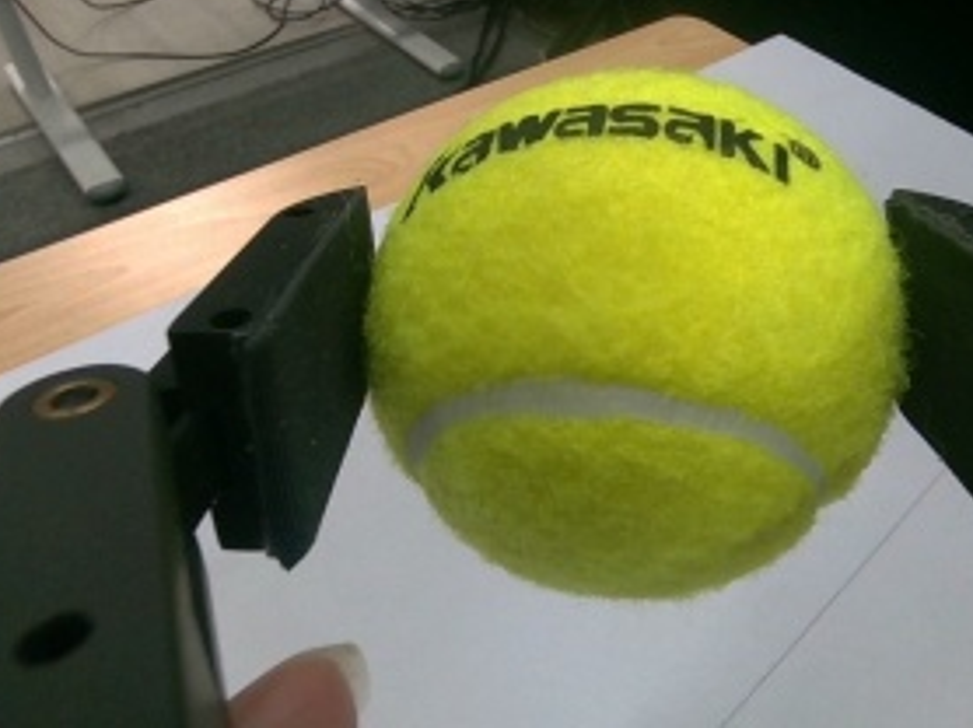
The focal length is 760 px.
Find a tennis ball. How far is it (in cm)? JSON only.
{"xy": [635, 316], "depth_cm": 8.0}
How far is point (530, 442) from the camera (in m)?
0.084
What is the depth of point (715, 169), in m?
0.086
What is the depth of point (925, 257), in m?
0.098
